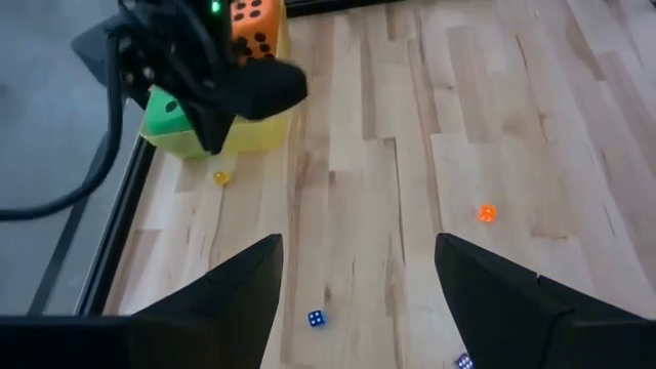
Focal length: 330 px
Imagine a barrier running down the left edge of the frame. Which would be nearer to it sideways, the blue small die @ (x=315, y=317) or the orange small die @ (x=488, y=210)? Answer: the blue small die
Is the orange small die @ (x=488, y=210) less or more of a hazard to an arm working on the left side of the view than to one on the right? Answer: less
